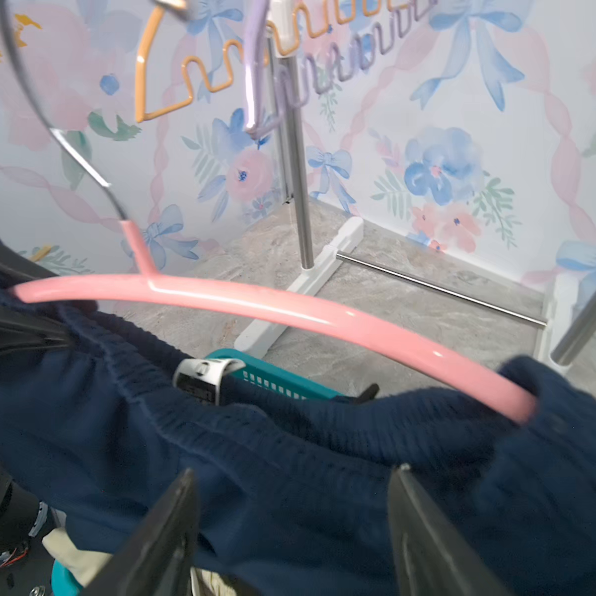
Prompt: How far must I translate sideways so my jaws align with the turquoise basket at (279, 375) (centimetres)?
Response: 2.8 cm to the left

Prompt: Along the gripper's pointing direction, how far is the fingertip plane from the turquoise basket at (279, 375) (centimetres)?
Response: ~25.9 cm

